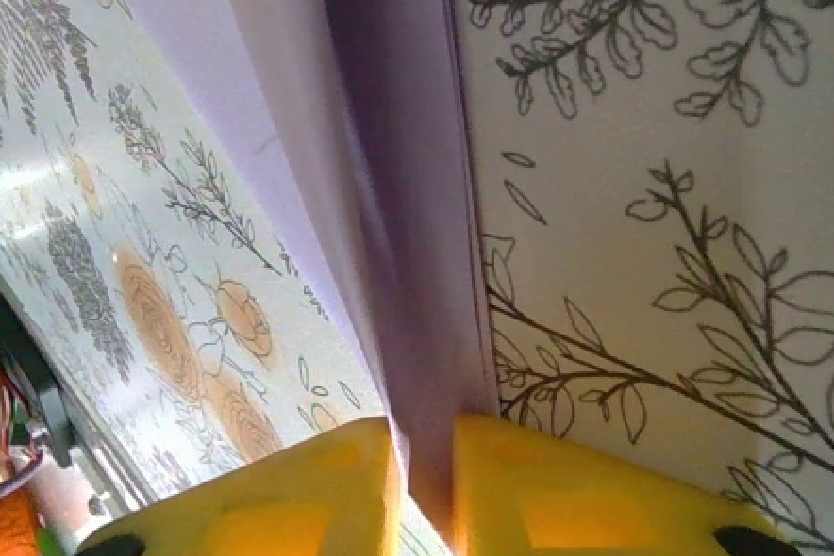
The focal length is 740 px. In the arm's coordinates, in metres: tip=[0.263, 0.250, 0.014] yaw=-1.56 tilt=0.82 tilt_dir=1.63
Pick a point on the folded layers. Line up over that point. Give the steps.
Folded layers: at (376, 97)
Going straight down, the gripper lands at: (431, 447)
Error right in the image ≈ -0.010 m
Error up in the image ≈ 0.044 m
Image right, in the arm's axes = (cos(yaw), sin(yaw)) = (cos(-1.56), sin(-1.56)) = (0.011, -1.000)
Image up, in the arm's axes = (-sin(yaw), cos(yaw)) = (1.000, 0.011)
Move = error right × image right + error up × image up = -0.010 × (0.011, -1.000) + 0.044 × (1.000, 0.011) = (0.044, 0.010) m
Target = tip + move = (0.263, 0.250) + (0.044, 0.010) = (0.307, 0.260) m
Distance to move = √(0.044² + 0.010²) = 0.045 m
Lined up before the move (within 0.02 m)? 0.045 ≥ 0.02, so no
